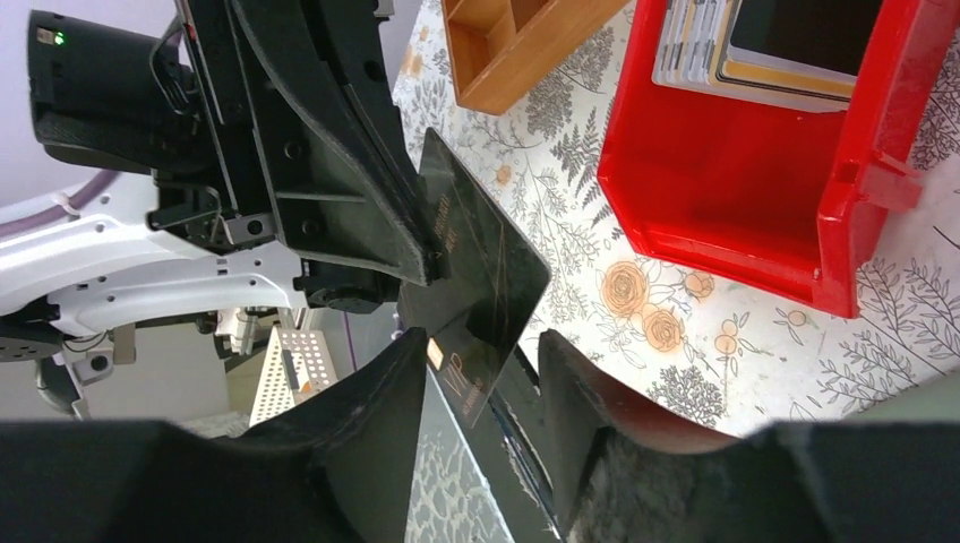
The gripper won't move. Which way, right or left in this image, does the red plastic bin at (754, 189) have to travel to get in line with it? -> left
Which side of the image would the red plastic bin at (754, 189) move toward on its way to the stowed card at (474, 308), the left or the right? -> left
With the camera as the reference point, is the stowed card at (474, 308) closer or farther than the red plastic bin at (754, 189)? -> closer
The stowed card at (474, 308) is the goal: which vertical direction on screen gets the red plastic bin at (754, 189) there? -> down
